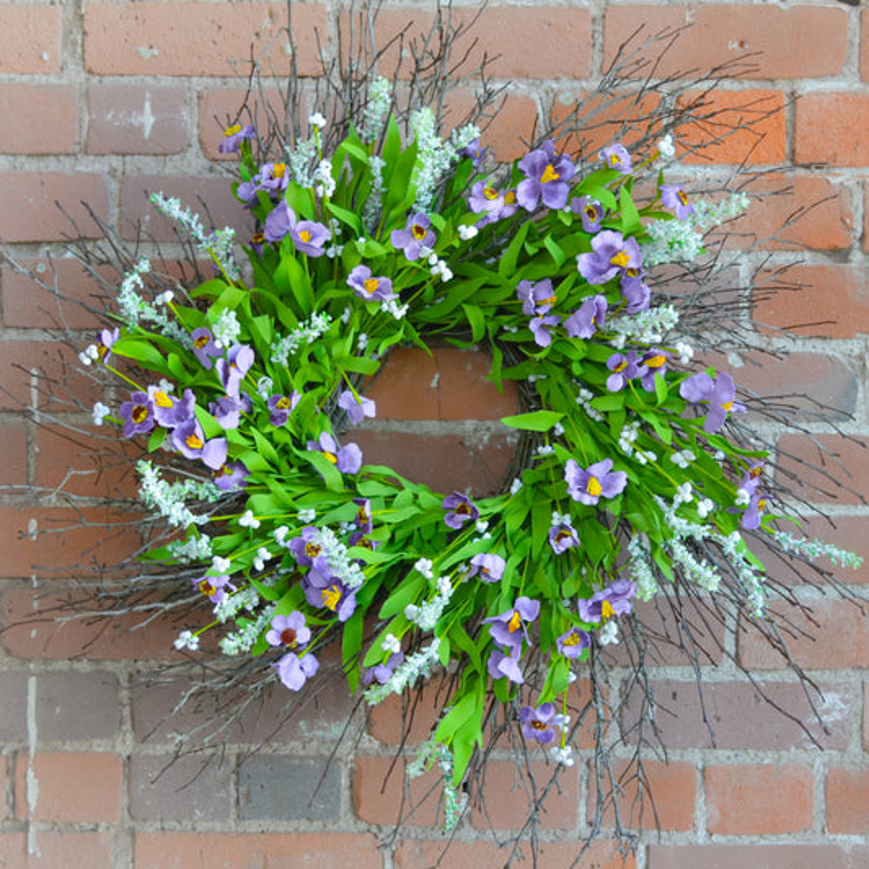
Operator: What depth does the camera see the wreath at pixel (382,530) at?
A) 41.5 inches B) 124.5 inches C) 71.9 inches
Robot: A)
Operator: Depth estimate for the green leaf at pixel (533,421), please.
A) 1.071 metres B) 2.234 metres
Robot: A)
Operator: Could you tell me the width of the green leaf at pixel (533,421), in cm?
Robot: 1.6 centimetres
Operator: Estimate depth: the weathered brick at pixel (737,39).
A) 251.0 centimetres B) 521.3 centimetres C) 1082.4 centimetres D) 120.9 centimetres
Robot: D)
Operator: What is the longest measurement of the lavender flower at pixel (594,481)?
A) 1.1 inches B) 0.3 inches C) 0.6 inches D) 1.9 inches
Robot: D)
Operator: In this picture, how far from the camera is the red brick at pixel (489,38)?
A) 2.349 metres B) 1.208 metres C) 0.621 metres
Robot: B)
